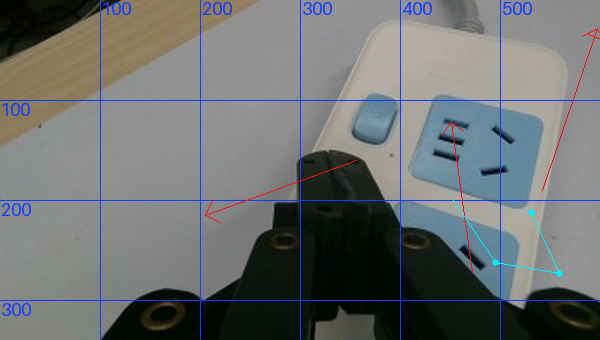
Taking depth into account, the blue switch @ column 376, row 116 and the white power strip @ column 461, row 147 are 2.9 cm apart.
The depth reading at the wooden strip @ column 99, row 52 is 24.4 cm.
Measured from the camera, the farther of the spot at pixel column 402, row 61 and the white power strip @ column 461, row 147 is the spot at pixel column 402, row 61.
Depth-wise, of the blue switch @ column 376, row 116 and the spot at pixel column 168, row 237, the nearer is the blue switch @ column 376, row 116.
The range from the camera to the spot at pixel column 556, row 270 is 12.4 cm.
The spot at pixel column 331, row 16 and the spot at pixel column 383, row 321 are 16.7 cm apart.
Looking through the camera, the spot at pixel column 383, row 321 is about 7.6 cm away.
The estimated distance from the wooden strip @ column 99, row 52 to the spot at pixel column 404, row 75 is 20.4 cm.
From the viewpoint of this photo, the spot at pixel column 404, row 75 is 13.6 cm away.
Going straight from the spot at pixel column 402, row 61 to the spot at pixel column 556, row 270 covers 9.0 cm.
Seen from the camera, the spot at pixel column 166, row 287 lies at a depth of 13.8 cm.
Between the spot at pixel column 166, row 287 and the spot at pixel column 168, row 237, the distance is 2.0 cm.
